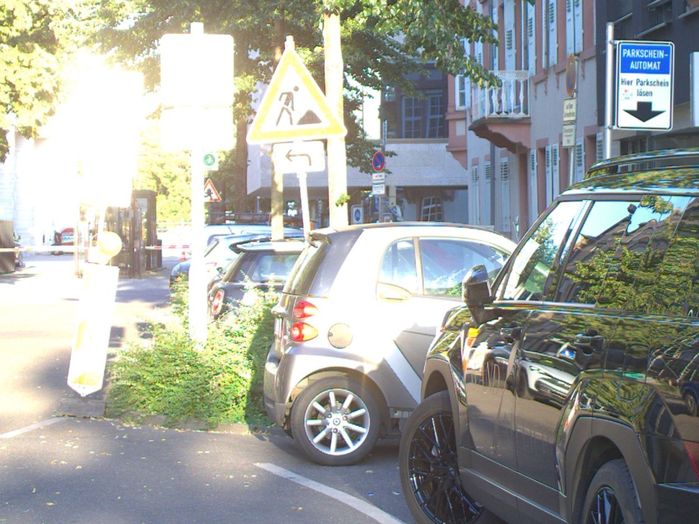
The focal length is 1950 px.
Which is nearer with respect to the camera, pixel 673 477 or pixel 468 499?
pixel 673 477

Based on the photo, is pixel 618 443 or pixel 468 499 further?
pixel 468 499

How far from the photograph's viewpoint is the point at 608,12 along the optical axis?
109ft

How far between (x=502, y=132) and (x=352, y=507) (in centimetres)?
3104

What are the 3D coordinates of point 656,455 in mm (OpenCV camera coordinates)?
(922, 579, 5870)

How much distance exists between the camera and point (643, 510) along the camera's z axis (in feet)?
20.2

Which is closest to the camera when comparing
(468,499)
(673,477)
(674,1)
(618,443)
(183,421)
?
(673,477)

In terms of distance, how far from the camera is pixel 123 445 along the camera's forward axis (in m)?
13.9

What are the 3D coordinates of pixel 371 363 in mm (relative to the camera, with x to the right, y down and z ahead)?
(137, 638, 12346)

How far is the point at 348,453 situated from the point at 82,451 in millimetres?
2145

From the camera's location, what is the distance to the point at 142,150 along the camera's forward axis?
655 inches

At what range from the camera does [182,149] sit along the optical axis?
16.1 metres

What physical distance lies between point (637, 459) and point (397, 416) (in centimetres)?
578

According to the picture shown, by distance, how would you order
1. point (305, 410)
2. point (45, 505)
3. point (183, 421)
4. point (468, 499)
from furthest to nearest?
point (183, 421), point (305, 410), point (45, 505), point (468, 499)

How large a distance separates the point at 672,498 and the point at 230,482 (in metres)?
6.14

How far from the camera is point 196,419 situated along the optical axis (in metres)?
15.2

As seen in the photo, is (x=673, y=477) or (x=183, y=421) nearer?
(x=673, y=477)

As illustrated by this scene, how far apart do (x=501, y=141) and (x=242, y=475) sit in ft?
115

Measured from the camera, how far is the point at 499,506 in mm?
8336

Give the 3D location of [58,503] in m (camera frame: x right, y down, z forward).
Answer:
(-1.60, 1.32, 10.76)

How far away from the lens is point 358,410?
12.3 m

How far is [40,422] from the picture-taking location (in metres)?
15.9

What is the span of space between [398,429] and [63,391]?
770 cm
